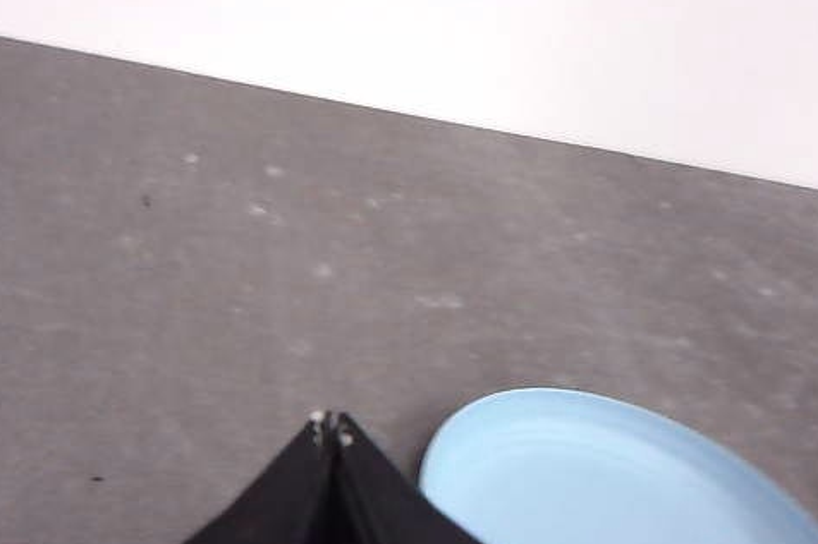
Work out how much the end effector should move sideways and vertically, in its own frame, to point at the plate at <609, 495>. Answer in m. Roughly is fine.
0.14 m right, 0.16 m down
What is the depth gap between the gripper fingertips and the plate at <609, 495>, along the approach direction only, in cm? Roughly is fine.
21 cm
